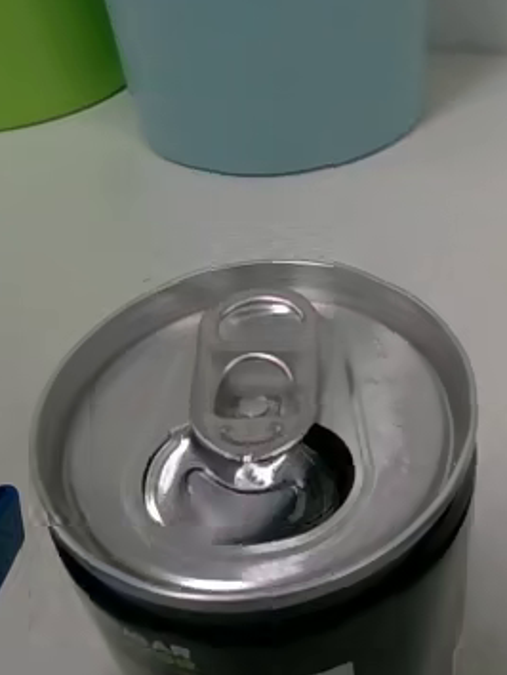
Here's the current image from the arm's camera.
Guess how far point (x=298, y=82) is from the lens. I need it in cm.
Estimated at 30.4 centimetres.
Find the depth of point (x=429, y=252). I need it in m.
Depth: 0.274 metres.
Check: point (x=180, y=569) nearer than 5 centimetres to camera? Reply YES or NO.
NO
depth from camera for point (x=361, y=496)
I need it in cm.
8.1 centimetres, roughly.
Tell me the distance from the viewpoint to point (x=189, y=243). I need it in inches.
Close to 11.8 inches.
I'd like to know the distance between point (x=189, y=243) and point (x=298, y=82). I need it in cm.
Estimated: 8.1 centimetres.
